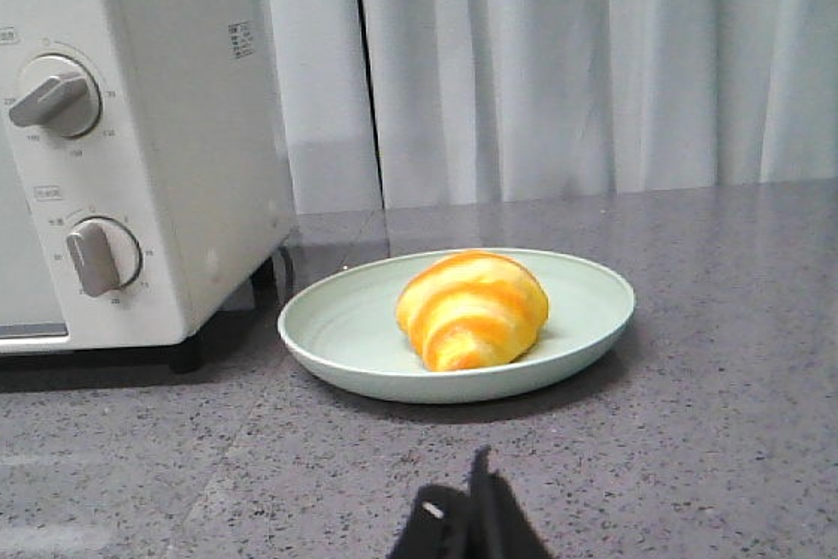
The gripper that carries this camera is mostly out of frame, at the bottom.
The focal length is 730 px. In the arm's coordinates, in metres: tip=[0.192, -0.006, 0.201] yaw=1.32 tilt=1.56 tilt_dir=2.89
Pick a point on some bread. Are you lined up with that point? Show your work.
Bread: at (474, 310)
Where the gripper would land if lowered vertically: below the picture
Error right in the picture ≈ 0.001 m
Error up in the picture ≈ 0.248 m
Picture right, in the arm's axes = (cos(yaw), sin(yaw)) = (cos(1.32), sin(1.32)) = (0.248, 0.969)
Picture up, in the arm's axes = (-sin(yaw), cos(yaw)) = (-0.969, 0.248)
Move = error right * picture right + error up * picture up = 0.001 * (0.248, 0.969) + 0.248 * (-0.969, 0.248) = (-0.240, 0.062) m
Goal = tip + move = (0.192, -0.006) + (-0.240, 0.062) = (-0.048, 0.056) m
Distance to move = sqrt((-0.240)^2 + 0.062^2) = 0.248 m
Lined up (within 0.02 m)? 0.248 >= 0.02, so no
